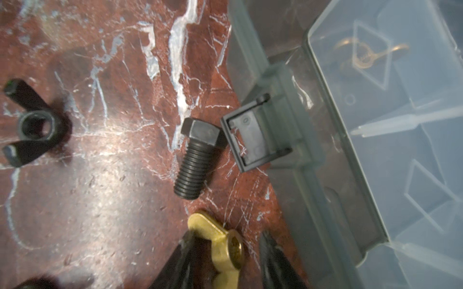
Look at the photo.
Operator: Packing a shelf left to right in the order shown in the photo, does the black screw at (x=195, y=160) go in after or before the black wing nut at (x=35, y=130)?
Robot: after
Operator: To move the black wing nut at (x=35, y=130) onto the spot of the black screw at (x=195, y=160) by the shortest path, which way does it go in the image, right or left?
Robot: right
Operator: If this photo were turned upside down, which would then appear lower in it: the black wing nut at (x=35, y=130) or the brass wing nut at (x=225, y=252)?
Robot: the black wing nut
